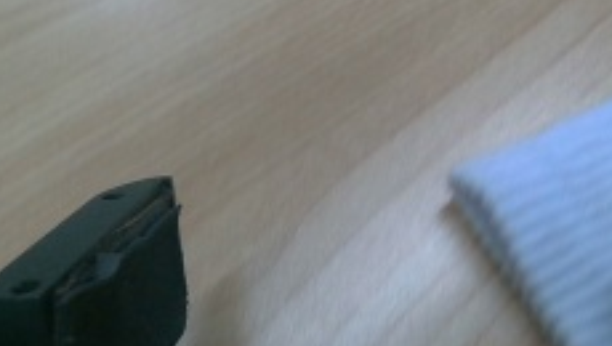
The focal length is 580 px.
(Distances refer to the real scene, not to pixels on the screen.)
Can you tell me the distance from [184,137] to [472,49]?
72 mm

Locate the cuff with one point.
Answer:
[600, 304]

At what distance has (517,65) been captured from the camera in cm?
13.7

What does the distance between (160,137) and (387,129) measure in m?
0.051

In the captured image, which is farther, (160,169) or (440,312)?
(160,169)

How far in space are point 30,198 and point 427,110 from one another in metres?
0.090

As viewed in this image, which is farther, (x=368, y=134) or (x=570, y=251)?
(x=368, y=134)

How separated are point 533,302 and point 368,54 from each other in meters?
0.071

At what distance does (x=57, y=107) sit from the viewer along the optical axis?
144 mm

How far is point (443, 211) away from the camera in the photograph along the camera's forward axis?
0.395 ft

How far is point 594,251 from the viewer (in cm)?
10.2

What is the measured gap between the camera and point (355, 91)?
0.453 ft

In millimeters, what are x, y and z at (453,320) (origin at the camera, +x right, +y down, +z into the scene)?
(29, 29, 109)

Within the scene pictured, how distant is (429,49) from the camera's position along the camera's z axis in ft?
0.466

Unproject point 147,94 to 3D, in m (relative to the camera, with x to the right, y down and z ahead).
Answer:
(-0.037, -0.018, 0.144)

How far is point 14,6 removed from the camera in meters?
0.162

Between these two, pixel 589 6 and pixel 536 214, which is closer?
pixel 536 214

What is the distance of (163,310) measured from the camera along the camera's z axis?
0.288ft
